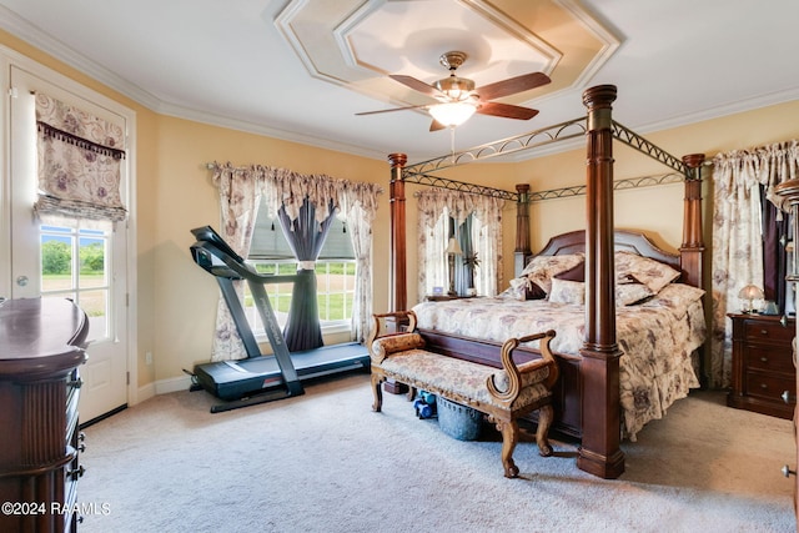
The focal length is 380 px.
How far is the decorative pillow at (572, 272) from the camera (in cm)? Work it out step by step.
Opposite edges: (554, 277), (585, 277)
Actual size ≈ 34.7 cm
Size in the image = 585 − 554 = 31 px
Distance from the camera = focal length × actual size / size in the image = 380 × 34.7 / 31 = 425.4 cm
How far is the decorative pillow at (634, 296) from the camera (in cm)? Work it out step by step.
Opposite edges: (615, 298), (653, 294)
Actual size ≈ 34.4 cm
Size in the image = √((653 − 615)² + (298 − 294)²) = 38 px
Distance from the camera = focal length × actual size / size in the image = 380 × 34.4 / 38 = 344.0 cm
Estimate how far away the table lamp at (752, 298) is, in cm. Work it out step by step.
Opposite edges: (751, 283), (751, 313)
Actual size ≈ 25.4 cm
Size in the image = 313 − 283 = 30 px
Distance from the camera = focal length × actual size / size in the image = 380 × 25.4 / 30 = 321.7 cm
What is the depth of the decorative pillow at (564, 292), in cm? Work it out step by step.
Opposite edges: (550, 291), (585, 291)
Actual size ≈ 35.9 cm
Size in the image = 585 − 550 = 35 px
Distance from the camera = focal length × actual size / size in the image = 380 × 35.9 / 35 = 389.8 cm
